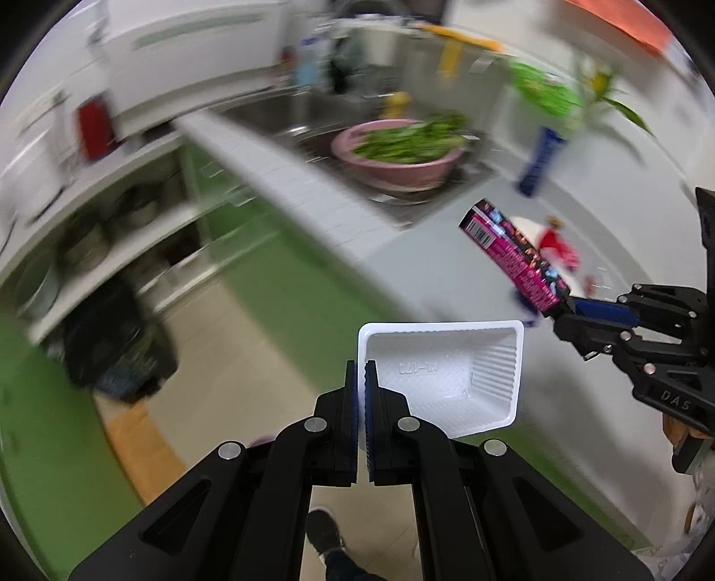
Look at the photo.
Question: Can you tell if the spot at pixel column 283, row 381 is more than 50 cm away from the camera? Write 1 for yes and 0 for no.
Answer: 1

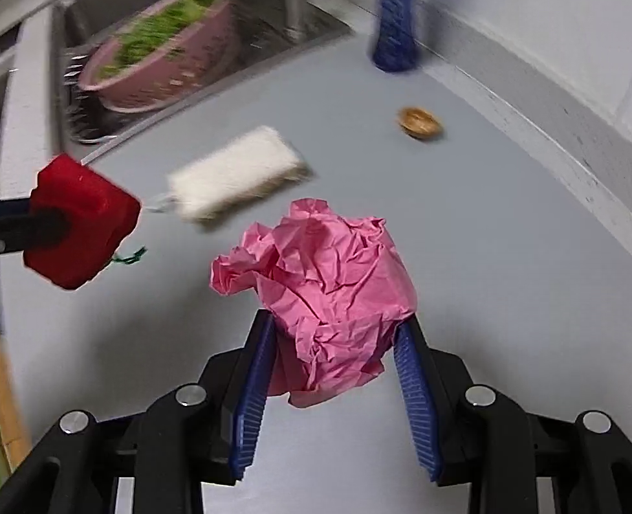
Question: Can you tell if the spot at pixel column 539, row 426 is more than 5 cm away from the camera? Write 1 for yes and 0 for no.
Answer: 1

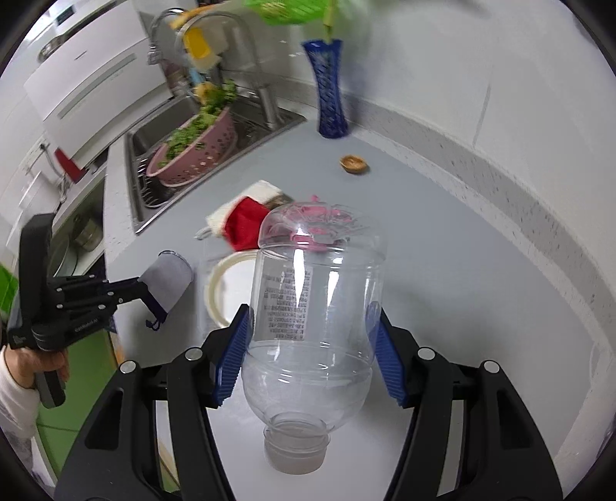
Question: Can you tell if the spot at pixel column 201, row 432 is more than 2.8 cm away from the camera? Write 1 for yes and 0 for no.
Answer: 1

